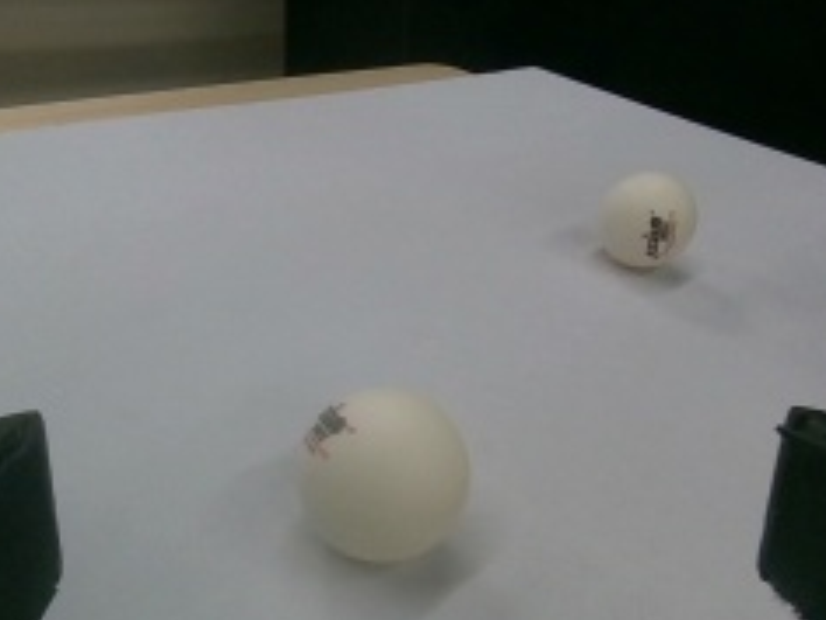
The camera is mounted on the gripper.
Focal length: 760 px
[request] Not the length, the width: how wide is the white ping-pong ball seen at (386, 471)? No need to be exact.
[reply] Around 4 centimeters, I'd say.
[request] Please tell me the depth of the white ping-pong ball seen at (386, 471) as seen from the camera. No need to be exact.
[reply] 16 centimeters from the camera.
